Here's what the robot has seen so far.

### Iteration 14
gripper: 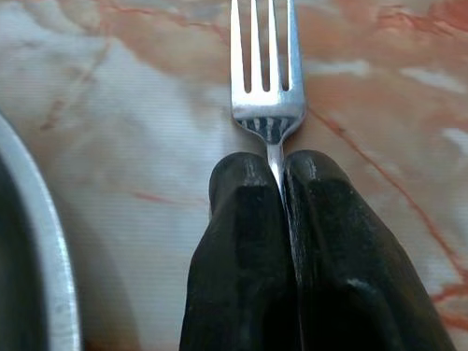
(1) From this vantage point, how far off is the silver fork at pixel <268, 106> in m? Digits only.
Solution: 0.132
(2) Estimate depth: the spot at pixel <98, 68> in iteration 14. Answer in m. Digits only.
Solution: 0.138

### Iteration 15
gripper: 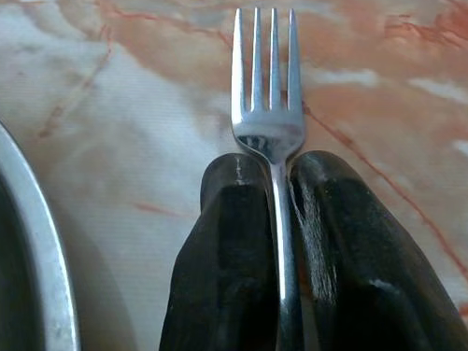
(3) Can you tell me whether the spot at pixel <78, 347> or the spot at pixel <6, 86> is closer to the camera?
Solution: spot at pixel <78, 347>
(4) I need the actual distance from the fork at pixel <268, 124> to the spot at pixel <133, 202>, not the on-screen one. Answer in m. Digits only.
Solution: 0.052

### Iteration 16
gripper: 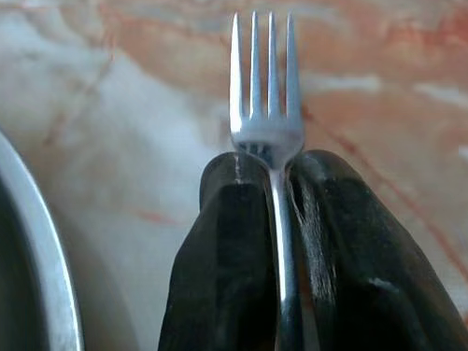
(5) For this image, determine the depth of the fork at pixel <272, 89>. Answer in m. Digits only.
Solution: 0.136
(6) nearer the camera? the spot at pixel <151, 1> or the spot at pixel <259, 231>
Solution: spot at pixel <259, 231>
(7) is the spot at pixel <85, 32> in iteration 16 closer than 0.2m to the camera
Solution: yes
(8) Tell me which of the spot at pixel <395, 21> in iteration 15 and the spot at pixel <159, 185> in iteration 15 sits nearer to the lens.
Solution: spot at pixel <159, 185> in iteration 15
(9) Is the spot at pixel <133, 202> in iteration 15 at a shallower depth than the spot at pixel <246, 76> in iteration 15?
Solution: yes
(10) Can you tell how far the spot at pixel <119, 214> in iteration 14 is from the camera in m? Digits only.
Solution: 0.109
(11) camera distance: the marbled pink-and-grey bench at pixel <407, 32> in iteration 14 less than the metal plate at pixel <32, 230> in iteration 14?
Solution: no
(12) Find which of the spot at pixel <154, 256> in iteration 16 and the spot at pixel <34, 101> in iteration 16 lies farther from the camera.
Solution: spot at pixel <34, 101> in iteration 16
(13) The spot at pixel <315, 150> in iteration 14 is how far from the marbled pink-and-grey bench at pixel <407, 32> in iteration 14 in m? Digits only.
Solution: 0.081
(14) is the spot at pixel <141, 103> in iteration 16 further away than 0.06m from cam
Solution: yes
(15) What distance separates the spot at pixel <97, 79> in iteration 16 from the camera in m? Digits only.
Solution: 0.135
